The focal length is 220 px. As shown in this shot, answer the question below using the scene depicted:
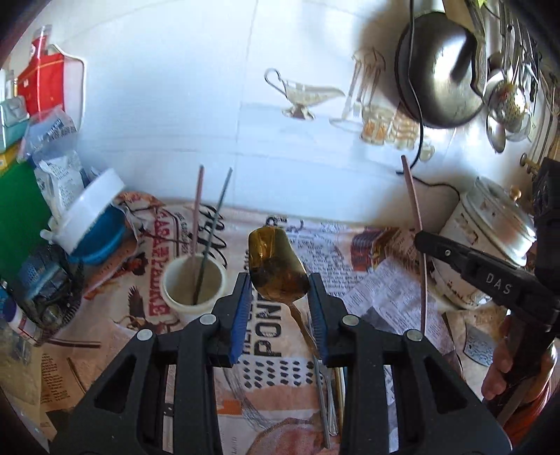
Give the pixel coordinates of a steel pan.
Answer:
(439, 66)

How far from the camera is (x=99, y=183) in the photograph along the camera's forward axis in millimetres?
248

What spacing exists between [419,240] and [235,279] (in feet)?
0.986

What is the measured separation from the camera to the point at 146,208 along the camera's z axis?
0.389 meters

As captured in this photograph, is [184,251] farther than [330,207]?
No

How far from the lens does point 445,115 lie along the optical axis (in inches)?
9.85

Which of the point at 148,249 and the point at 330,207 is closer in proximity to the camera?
the point at 148,249

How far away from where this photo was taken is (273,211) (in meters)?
0.453

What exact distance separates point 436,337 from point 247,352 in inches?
14.80

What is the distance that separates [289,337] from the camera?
303 millimetres

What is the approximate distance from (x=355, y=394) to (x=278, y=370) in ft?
0.883

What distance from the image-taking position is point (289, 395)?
0.231 m

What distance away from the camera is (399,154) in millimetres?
368

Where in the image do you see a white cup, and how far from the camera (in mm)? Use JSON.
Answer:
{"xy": [193, 284], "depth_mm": 277}

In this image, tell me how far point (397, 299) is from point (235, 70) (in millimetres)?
520

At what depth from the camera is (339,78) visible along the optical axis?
0.915 ft

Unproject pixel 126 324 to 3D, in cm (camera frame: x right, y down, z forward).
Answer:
(-24.9, 16.0, 25.3)

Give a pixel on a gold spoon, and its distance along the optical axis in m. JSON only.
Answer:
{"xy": [278, 267], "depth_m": 0.121}

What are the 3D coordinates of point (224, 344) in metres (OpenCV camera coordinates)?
(-0.020, 0.044, 0.068)
